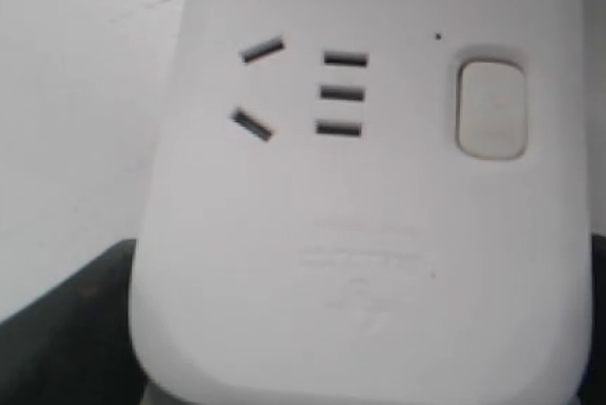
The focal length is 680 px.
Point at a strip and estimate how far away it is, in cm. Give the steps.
Pixel: (359, 245)
Edge pixels: (161, 132), (584, 132)
Size in the image = 584 - 161 = 423 px
Real size ≈ 6.6 cm
Distance from the camera = focal length × real size / size in the image = 680 × 6.6 / 423 = 10.6 cm
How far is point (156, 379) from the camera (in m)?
0.095
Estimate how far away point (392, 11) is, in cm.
11.2
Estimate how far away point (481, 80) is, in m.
0.108
